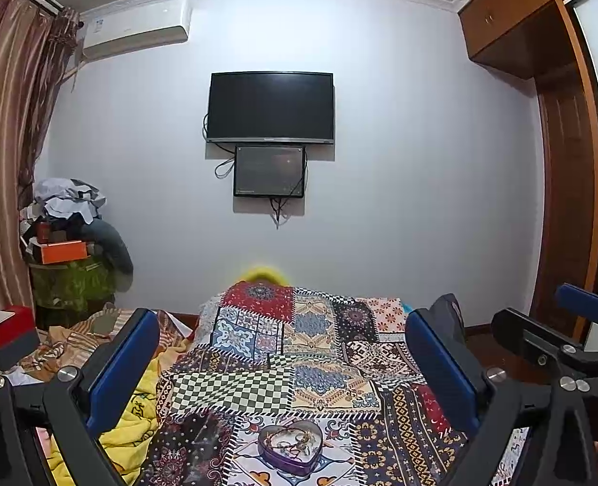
what is distance of the spot at <131, 361> to the camera
Reply in plain English. Answer: About 0.09 m.
How far is the spot at <461, 320> from the spot at <131, 361>? Reply in plain English. Answer: About 1.91 m, straight-line.
please estimate depth for the spot at <56, 134>
Reply in plain English. Answer: 1.51 m, roughly.
Distance of the spot at <461, 320> from the lens? Reply in plain English. Answer: Somewhere near 1.60 m.
For this image, determine the depth of the spot at <71, 240>. Reply in plain English. Answer: Roughly 1.25 m from the viewpoint.
